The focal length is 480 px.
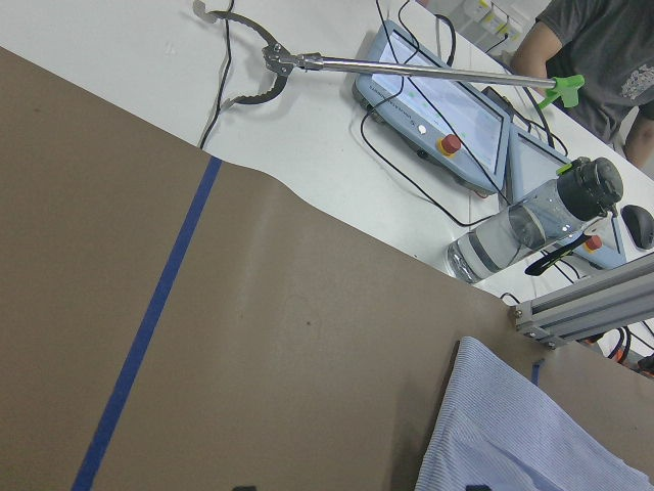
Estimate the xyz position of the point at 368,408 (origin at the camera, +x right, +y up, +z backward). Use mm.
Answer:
(34, -134, -397)

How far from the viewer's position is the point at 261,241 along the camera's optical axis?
409mm

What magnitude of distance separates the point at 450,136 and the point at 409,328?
388 millimetres

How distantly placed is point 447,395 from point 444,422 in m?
0.03

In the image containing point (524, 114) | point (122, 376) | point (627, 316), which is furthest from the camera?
point (524, 114)

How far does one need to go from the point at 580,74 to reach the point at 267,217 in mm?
1292

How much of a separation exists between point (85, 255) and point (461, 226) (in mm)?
557

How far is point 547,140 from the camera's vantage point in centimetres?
102.9

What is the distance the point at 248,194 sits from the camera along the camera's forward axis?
0.42 metres

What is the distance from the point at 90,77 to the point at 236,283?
0.31 m

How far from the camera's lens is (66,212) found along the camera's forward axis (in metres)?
0.34

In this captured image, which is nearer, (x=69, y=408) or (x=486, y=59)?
(x=69, y=408)

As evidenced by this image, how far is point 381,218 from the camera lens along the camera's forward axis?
653 mm

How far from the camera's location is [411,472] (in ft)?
1.29

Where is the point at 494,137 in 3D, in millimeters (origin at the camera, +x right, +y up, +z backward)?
(296, 197, -845)

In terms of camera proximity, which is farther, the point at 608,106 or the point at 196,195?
the point at 608,106

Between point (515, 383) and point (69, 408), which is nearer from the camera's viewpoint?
point (69, 408)

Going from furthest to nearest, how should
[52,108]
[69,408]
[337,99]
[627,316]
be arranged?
[337,99]
[627,316]
[52,108]
[69,408]

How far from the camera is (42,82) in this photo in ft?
1.20

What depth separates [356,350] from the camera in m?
0.41

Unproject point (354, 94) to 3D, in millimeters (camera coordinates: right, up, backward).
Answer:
(41, 237, -734)

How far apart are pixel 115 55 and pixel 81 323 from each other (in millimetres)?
364

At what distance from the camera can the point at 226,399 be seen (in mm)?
339
